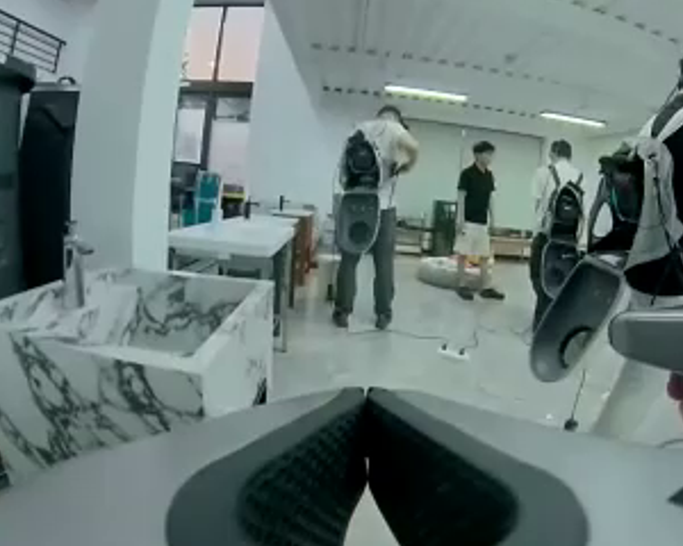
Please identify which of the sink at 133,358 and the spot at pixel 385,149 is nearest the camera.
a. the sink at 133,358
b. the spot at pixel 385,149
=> a.
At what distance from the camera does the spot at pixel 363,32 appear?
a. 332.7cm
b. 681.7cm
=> a.
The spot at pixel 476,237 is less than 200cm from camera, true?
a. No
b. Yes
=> a.
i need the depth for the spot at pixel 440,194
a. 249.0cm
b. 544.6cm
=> b.
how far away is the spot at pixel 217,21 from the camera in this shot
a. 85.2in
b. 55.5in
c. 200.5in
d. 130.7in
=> c.
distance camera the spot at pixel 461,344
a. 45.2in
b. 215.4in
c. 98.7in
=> c.
